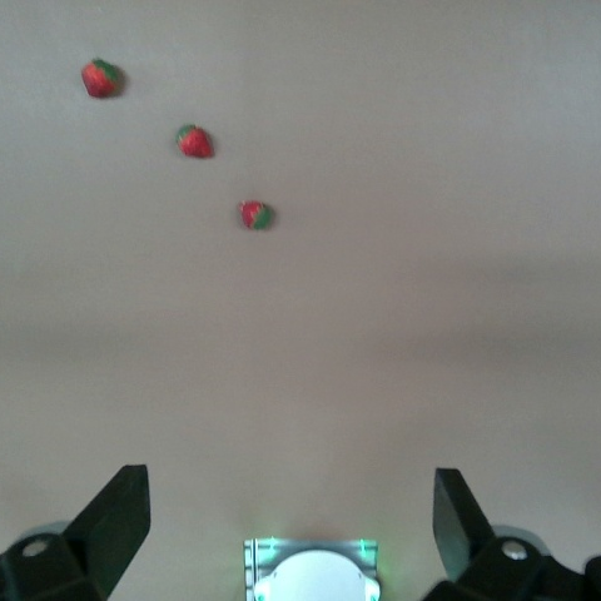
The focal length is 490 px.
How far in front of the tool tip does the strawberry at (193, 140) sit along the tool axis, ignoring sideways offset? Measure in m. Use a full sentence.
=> Projected onto the approach axis, the distance from the fingertips to the strawberry at (193, 140) comes to 0.372 m.
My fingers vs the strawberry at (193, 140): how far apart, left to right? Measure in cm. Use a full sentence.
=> The left/right gap between the gripper fingers and the strawberry at (193, 140) measures 12.9 cm left.
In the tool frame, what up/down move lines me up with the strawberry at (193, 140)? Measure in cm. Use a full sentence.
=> The up/down move of the end effector in its own frame that lines it up with the strawberry at (193, 140) is 18.9 cm up.
